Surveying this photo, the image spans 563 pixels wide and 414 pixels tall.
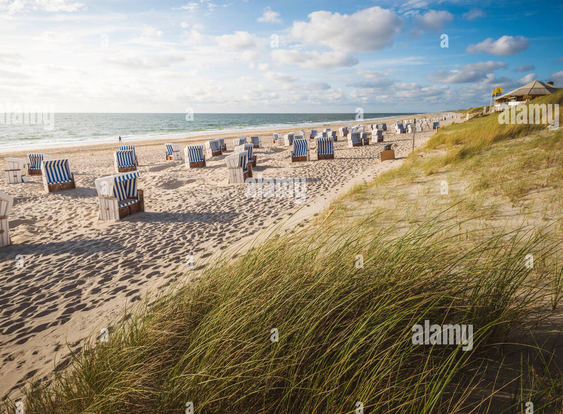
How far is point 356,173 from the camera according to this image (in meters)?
11.5

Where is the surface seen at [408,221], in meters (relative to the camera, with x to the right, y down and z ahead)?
(1.96, 0.24, 4.79)

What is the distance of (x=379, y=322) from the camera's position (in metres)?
1.91

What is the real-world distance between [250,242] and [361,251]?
301 cm

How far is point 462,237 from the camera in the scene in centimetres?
359

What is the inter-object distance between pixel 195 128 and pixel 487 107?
152 ft

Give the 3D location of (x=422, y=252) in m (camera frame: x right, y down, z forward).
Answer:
(1.11, 0.36, 2.42)

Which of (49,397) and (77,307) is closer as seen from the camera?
(49,397)

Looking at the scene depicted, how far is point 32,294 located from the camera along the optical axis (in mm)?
4174

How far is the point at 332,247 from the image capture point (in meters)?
2.88

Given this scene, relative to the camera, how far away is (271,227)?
20.2ft

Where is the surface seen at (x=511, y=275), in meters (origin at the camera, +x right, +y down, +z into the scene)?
(1.66, 0.50, 2.23)

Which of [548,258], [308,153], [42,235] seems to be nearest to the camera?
[548,258]

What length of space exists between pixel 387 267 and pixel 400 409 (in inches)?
37.6

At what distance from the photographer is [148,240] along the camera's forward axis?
606 centimetres

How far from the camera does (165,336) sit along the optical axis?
2157mm

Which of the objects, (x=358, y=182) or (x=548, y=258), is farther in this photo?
(x=358, y=182)

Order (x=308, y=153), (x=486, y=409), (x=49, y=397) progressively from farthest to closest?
(x=308, y=153)
(x=49, y=397)
(x=486, y=409)

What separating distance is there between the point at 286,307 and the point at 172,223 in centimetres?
569

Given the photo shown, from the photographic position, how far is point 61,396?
2.01 metres

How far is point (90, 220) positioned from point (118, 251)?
279 centimetres

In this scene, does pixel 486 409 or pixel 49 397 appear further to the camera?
pixel 49 397

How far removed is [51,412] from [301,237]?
229 centimetres
